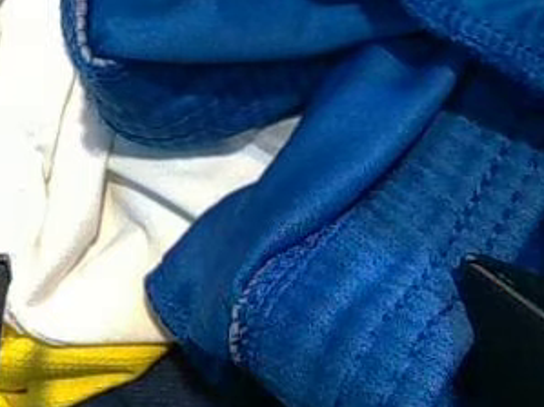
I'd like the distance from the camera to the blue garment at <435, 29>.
13.3 centimetres
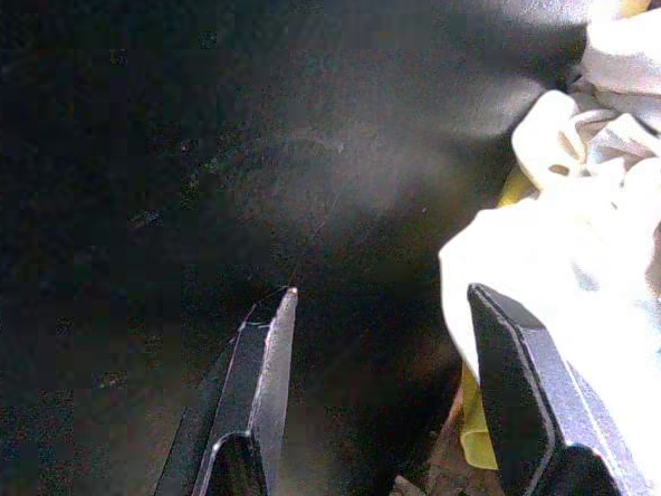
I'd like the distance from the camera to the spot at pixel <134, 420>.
10.3 centimetres
